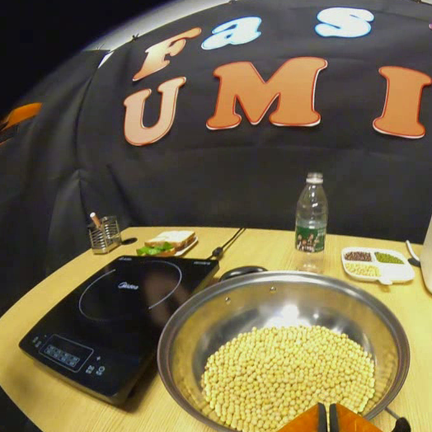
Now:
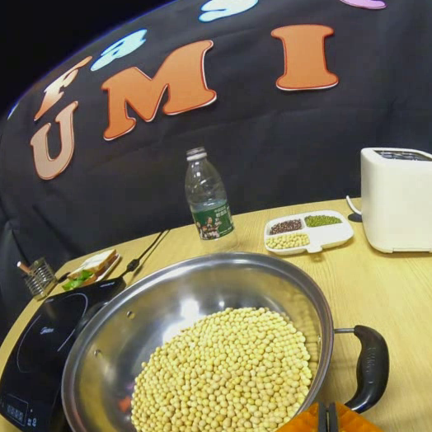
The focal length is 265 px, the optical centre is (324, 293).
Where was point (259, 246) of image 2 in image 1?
[338, 267]
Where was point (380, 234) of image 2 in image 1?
out of view
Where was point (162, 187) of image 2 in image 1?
[248, 188]
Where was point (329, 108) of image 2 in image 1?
[411, 157]
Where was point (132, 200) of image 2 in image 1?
[216, 192]
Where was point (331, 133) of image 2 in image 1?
[407, 181]
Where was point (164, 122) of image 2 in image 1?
[266, 129]
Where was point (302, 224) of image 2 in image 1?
[372, 257]
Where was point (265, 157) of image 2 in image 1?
[347, 189]
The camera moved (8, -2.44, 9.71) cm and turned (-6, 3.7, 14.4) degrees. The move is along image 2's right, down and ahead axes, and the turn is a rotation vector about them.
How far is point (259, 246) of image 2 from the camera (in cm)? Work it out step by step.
Match in image 1: (338, 267)
Lens distortion: too large to triangulate
Depth by eye ~ 46.2 cm
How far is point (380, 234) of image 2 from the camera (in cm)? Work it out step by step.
Match in image 1: out of view, so can't triangulate
Depth by eye ~ 36.7 cm
